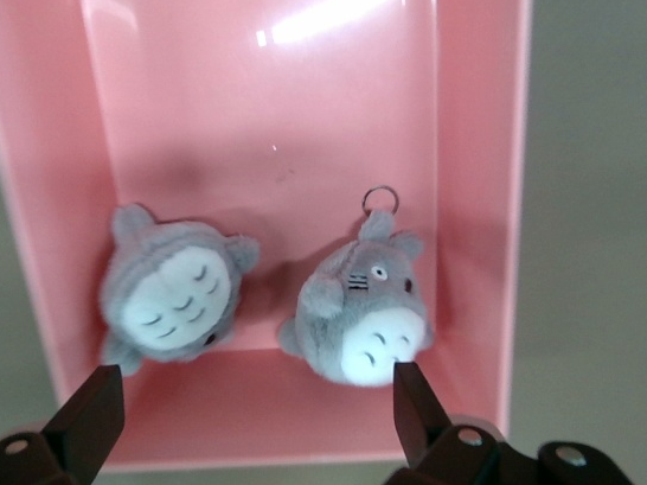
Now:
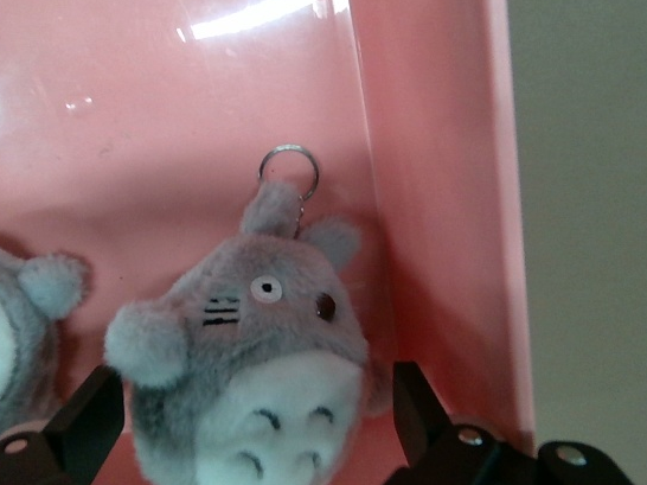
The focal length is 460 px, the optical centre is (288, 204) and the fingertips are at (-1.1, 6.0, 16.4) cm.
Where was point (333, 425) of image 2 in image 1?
[408, 345]
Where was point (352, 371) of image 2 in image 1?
[419, 321]
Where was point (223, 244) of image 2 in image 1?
[352, 244]
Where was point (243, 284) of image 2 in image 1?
[368, 269]
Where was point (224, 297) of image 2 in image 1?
[358, 275]
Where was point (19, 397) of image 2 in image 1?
[229, 314]
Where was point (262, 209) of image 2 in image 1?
[374, 227]
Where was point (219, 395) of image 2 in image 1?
[357, 323]
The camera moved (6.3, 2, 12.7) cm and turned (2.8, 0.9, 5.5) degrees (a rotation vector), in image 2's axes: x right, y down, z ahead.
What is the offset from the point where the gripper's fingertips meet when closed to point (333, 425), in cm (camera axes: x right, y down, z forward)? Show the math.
Same point in image 1: (408, 345)
Lens distortion: small
With the camera's turn undone = (408, 345) rotated by (-2.8, -0.9, -5.5) degrees = (416, 357)
Disparity in x = 416 − 333 = 83 px
Pixels from centre = 416 − 288 = 128 px
Depth = (focal length × move right − pixels from centre × move ahead) ÷ disparity = (460 × 6.3 − 128 × 12.7) ÷ 83 = (2898 − 1625.6) ÷ 83 = 1272.4 ÷ 83 = 15.3 cm
Right of the camera = (x − centre x) × depth ÷ focal length = (333 − 288) × 15.3 ÷ 460 = 1.5 cm
Down from the camera = (y − centre y) × depth ÷ focal length = (425 − 204) × 15.3 ÷ 460 = 7.4 cm
Offset = (right, down, depth) − fingertips = (1.5, 7.4, 15.3) − (-1.1, 6.0, 16.4) = (2.6, 1.4, -1.1) cm
If I closed now, would that point be between the fingertips? maybe
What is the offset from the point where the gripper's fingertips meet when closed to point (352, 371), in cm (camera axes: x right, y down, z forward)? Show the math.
Same point in image 1: (419, 321)
Lens distortion: small
With the camera's turn undone = (419, 321) rotated by (-2.8, -0.9, -5.5) degrees = (425, 332)
Disparity in x = 425 − 352 = 73 px
Pixels from centre = 425 − 288 = 137 px
Depth = (focal length × move right − pixels from centre × move ahead) ÷ disparity = (460 × 6.3 − 137 × 12.7) ÷ 73 = (2898 − 1739.9) ÷ 73 = 1158.1 ÷ 73 = 15.9 cm
Right of the camera = (x − centre x) × depth ÷ focal length = (352 − 288) × 15.9 ÷ 460 = 2.2 cm
Down from the camera = (y − centre y) × depth ÷ focal length = (371 − 204) × 15.9 ÷ 460 = 5.8 cm
Offset = (right, down, depth) − fingertips = (2.2, 5.8, 15.9) − (-1.1, 6.0, 16.4) = (3.3, -0.2, -0.5) cm
If I closed now, would that point be between the fingertips? maybe
